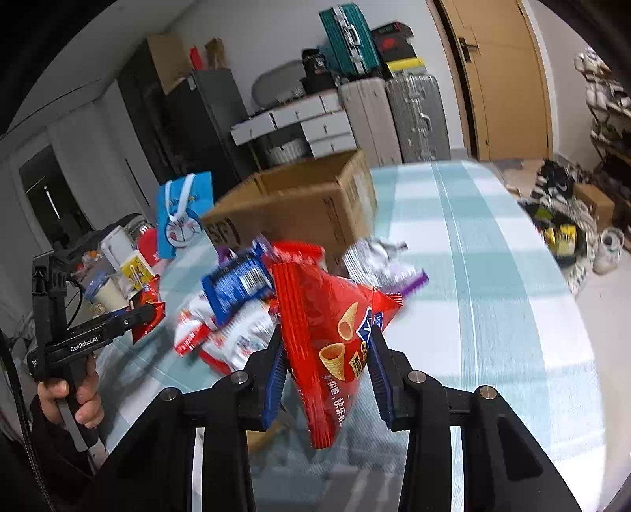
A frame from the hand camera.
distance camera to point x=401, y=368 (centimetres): 8.3
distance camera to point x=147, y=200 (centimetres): 285.7
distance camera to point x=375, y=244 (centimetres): 23.2
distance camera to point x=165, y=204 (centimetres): 68.7
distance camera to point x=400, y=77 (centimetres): 114.7
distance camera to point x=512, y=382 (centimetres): 13.5
